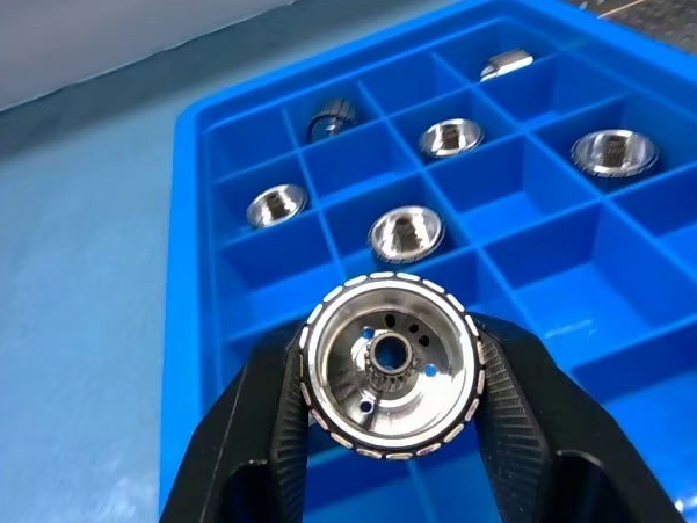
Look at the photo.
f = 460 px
Prompt: For this image, is the spot at pixel (414, 434) less than 5 cm away from the camera?
a) Yes
b) No
Response: b

Prompt: Find the depth of the spot at pixel (471, 121).
a) 34.8 cm
b) 16.6 cm
c) 24.0 cm
Response: c

Prompt: Let me know whether the spot at pixel (293, 285) is farther from the camera than 10 cm.
a) Yes
b) No
Response: a

